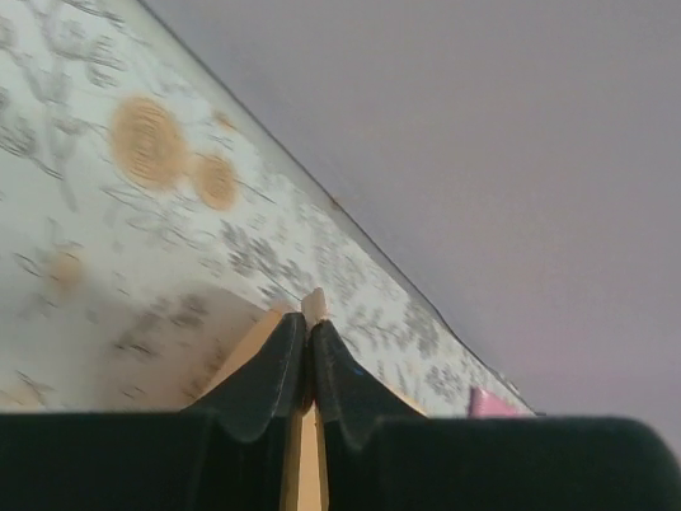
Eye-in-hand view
What's the range from the camera to the spot at (280, 173)? In mm, please. A rough figure will do.

289 mm

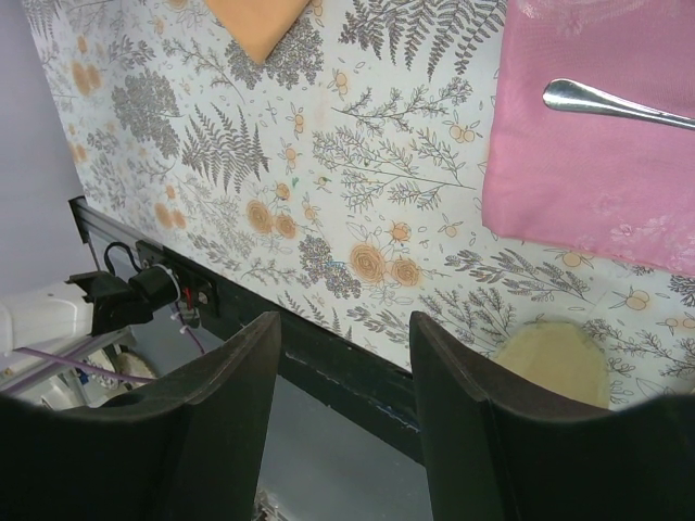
What's the range from the camera to the spot at (406, 187)? In mm, please. A rough figure will do.

347 mm

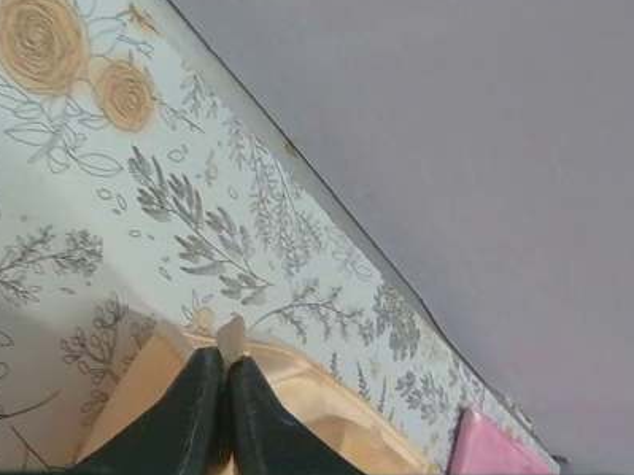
What's the range from the camera to the spot at (170, 8)? In mm, please. A rough figure will do.

283 mm

